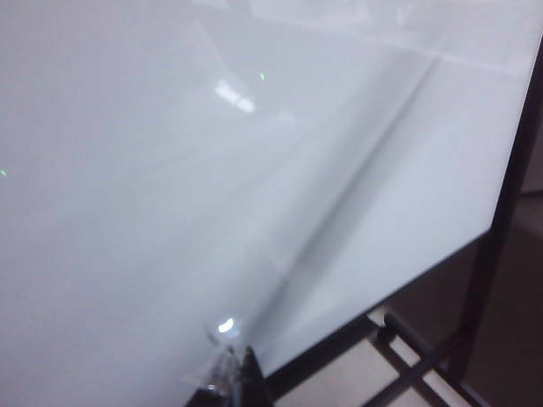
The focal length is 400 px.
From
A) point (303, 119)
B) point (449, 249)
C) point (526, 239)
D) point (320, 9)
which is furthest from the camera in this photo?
point (526, 239)

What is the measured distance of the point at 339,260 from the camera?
54.7 centimetres

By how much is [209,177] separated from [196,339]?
214mm

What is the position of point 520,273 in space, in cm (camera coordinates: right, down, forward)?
(93.4, 26.2, 149.2)

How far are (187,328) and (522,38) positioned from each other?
0.559 metres

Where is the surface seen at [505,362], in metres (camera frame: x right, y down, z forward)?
(0.732, 0.499, 1.243)

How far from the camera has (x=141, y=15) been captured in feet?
0.927

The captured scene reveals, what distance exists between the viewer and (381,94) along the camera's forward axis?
0.434 meters

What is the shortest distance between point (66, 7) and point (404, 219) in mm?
484

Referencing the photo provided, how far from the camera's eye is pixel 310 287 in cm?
54.3

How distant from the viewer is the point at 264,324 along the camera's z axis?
530 millimetres

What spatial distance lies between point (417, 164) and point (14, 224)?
456 mm

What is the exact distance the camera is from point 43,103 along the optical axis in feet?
0.919

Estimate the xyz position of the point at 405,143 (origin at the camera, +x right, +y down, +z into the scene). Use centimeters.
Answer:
(16.7, -7.5, 49.7)

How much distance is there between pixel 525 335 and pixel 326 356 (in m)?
1.037

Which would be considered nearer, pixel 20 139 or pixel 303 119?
pixel 20 139

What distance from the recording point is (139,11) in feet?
0.921

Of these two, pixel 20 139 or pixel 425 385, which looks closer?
pixel 20 139

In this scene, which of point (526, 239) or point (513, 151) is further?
point (526, 239)

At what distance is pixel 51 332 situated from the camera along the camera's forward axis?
0.370 meters

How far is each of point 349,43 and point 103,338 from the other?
0.377 metres

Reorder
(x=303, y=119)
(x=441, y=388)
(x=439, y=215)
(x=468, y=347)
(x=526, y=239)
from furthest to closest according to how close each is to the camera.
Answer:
(x=526, y=239) > (x=441, y=388) > (x=468, y=347) > (x=439, y=215) > (x=303, y=119)

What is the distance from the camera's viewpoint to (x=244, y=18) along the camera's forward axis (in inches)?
12.61
